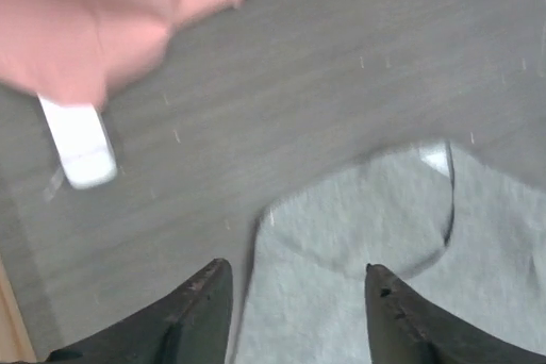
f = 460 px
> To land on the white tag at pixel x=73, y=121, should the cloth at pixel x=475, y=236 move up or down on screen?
up
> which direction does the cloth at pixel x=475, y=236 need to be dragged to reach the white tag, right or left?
left
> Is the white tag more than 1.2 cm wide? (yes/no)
yes
